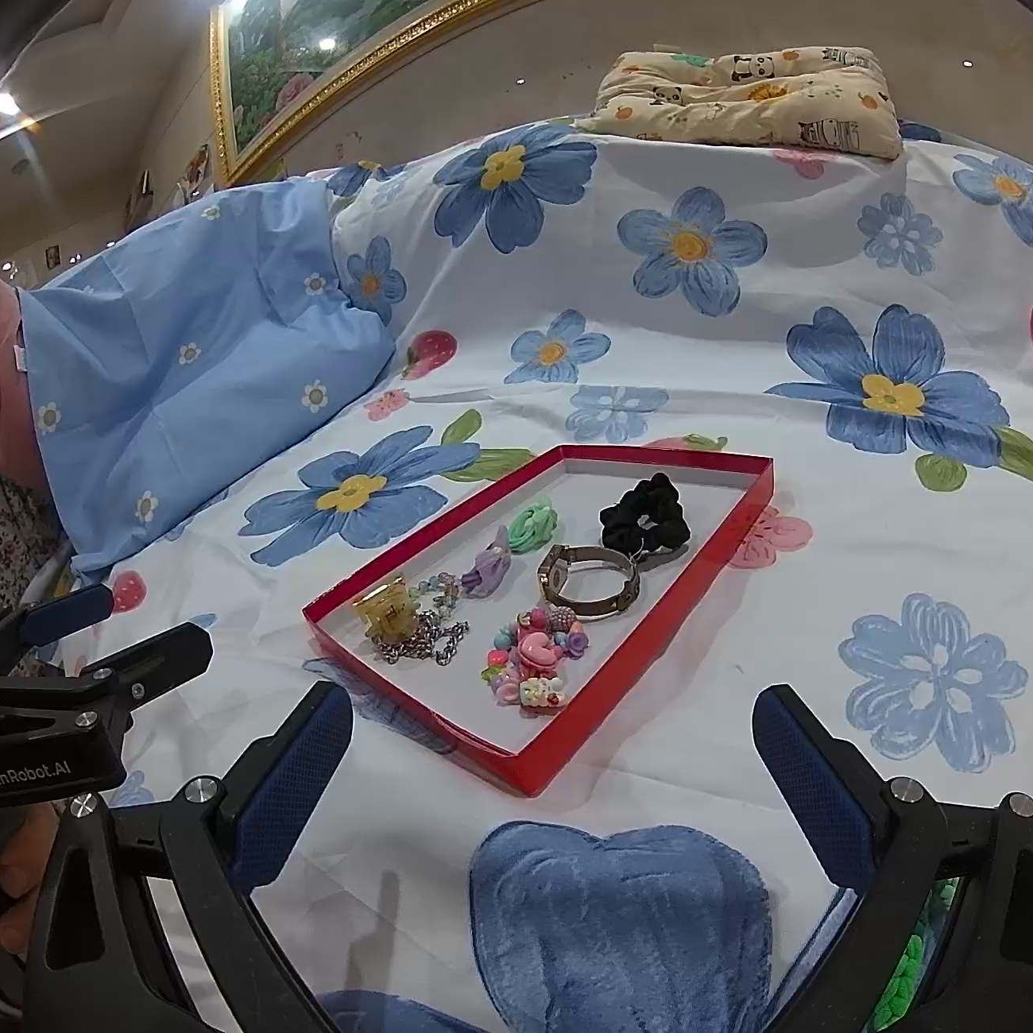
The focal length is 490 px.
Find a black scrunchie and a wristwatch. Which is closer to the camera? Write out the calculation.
Black scrunchie: pixel (647, 521), depth ≈ 33.4 cm
Wristwatch: pixel (554, 568), depth ≈ 29.3 cm
Compare the depths: 29.3 < 33.4
Closer to the camera: wristwatch
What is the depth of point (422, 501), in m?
0.45
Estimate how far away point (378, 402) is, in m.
0.70
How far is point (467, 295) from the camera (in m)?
0.67
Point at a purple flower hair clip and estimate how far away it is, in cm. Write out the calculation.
Position in the image: (488, 571)
Endpoints: (469, 596), (507, 544)
Span in pixels = sqrt((507 - 469)^2 + (596 - 544)^2) = 64 px
Actual span ≈ 4.4 cm
Distance from the camera = focal length * actual span / span in pixels = 490 * 4.4 / 64 = 33.7 cm
